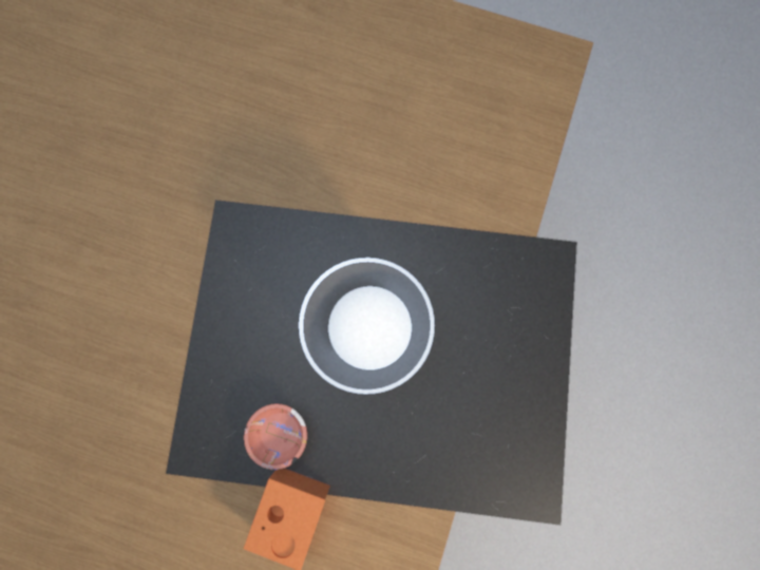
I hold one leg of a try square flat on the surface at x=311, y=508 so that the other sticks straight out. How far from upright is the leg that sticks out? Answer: roughly 0°
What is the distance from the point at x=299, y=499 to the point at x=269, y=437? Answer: roughly 9.6 cm
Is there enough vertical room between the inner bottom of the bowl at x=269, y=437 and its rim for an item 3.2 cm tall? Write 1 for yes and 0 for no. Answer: 0
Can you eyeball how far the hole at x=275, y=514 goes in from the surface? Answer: roughly 2.1 cm
